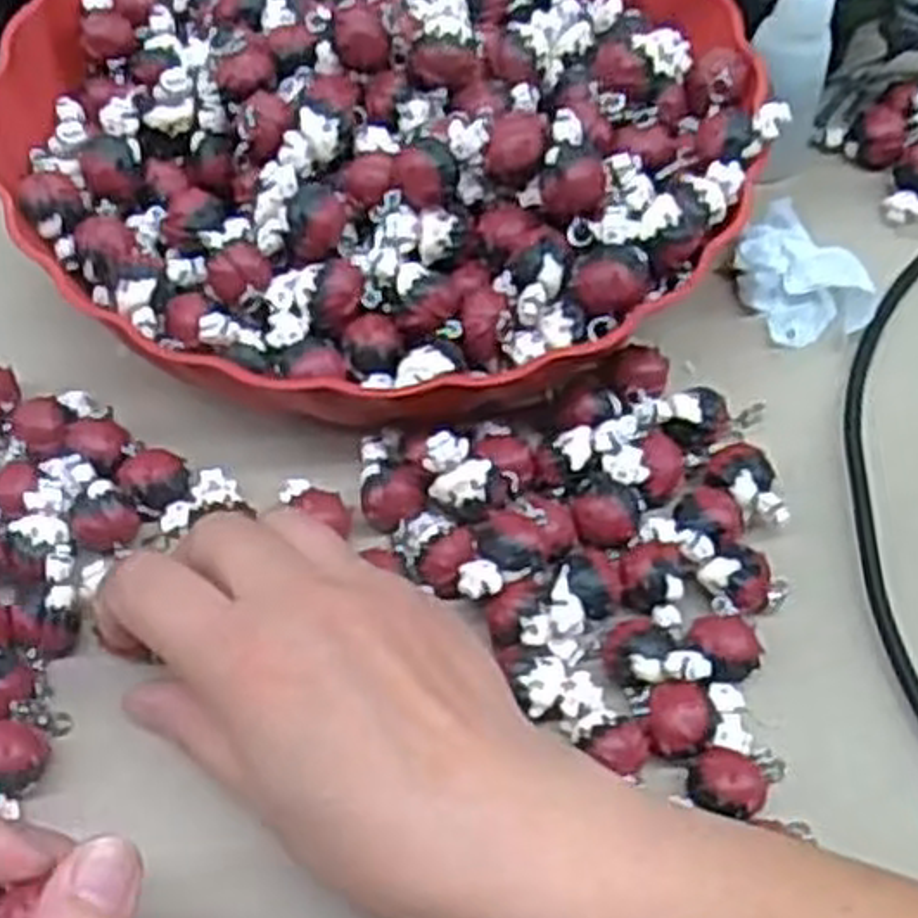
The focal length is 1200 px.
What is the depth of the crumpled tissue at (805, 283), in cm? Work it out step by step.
Edge pixels: (746, 228), (859, 331)
Physical span ≈ 5.0 cm
Apparent span = √((859 − 746)² + (331 − 228)²) = 153 px
Depth = focal length × physical span ÷ apparent span = 1200 × 5.0 ÷ 153 = 39.2 cm
